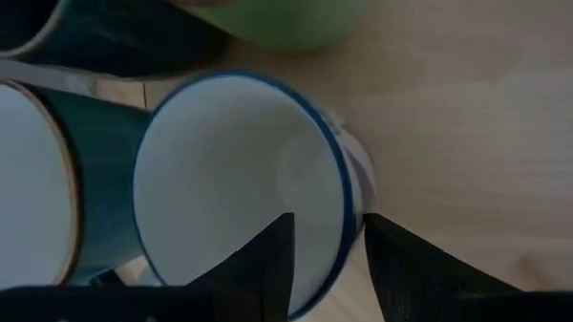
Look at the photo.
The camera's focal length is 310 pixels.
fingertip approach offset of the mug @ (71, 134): 0.019 m
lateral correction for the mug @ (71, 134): left
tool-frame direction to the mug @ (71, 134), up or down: up
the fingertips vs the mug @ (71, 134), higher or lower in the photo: lower
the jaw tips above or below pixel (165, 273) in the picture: above
